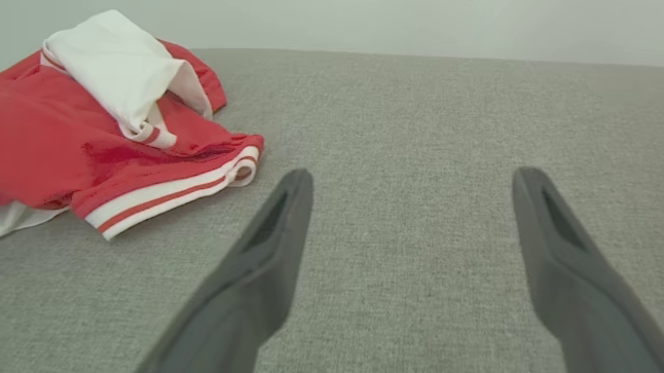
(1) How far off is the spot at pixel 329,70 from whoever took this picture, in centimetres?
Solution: 41.9cm
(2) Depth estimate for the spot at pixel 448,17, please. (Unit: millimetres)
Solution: 586mm
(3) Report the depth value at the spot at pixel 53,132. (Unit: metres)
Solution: 0.261m
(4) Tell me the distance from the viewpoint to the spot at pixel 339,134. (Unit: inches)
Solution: 12.8in
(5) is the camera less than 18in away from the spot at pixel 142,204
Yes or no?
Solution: yes
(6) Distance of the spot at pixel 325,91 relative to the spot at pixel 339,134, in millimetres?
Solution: 69mm
